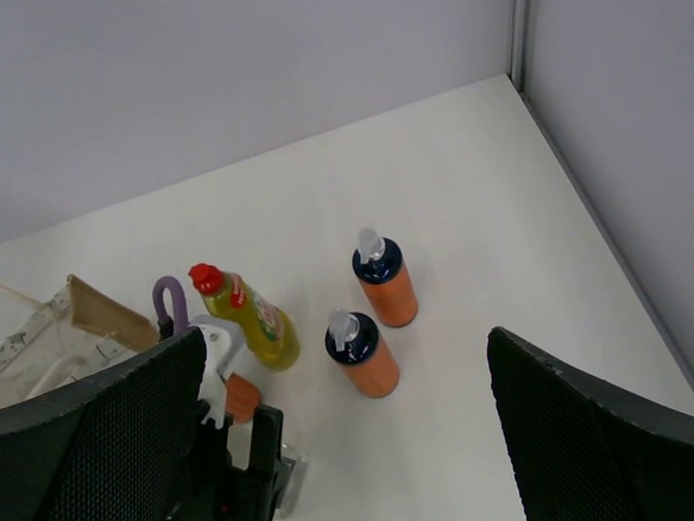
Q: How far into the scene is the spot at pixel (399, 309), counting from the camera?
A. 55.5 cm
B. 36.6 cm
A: A.
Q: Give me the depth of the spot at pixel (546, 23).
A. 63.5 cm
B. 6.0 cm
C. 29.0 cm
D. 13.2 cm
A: A.
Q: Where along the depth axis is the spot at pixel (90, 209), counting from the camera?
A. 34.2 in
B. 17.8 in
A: A.
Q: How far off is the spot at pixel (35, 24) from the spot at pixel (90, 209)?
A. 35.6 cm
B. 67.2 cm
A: A.
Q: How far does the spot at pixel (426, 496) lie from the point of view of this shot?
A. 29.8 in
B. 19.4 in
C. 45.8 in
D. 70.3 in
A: B.
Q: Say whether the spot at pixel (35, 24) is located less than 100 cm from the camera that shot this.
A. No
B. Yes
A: B.
